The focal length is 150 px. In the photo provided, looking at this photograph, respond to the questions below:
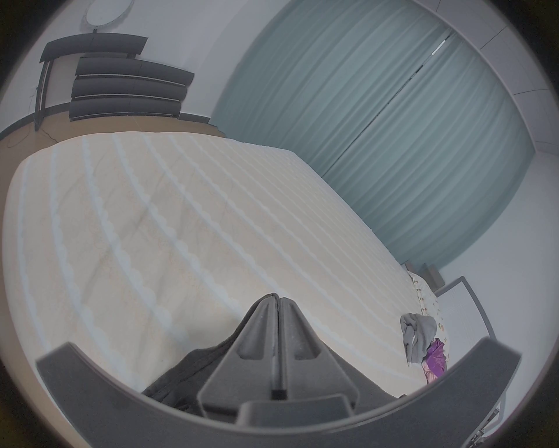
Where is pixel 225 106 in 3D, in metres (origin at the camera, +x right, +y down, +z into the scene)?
(-0.644, -1.419, 1.477)

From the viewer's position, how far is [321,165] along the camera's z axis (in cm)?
136.1

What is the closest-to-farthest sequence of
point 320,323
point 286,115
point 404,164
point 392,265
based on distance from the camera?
point 320,323, point 392,265, point 404,164, point 286,115

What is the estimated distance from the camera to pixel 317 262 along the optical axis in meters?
0.374

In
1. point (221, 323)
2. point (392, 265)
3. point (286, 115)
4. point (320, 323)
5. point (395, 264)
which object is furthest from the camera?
point (286, 115)

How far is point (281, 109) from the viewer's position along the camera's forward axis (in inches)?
50.52

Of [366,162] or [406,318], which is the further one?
[366,162]

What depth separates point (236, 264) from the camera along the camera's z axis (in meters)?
0.237

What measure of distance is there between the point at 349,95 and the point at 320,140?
0.493 meters

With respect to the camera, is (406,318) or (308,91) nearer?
(406,318)

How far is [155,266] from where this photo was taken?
0.157m

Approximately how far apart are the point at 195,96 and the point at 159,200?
1902 mm

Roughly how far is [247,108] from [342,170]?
3.994ft

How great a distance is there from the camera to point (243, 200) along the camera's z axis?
35.7 centimetres

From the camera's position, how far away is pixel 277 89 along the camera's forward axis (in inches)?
47.08

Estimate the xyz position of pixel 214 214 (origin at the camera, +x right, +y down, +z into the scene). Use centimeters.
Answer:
(-12.3, -1.8, 27.5)

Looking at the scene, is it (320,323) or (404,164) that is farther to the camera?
(404,164)

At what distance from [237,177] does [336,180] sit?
1.195 meters

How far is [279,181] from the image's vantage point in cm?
56.9

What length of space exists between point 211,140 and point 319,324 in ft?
2.056

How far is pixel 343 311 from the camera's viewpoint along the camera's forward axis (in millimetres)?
308

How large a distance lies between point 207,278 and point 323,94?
1.615 m

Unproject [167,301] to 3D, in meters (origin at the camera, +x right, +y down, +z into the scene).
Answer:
(-0.132, 0.091, 0.143)
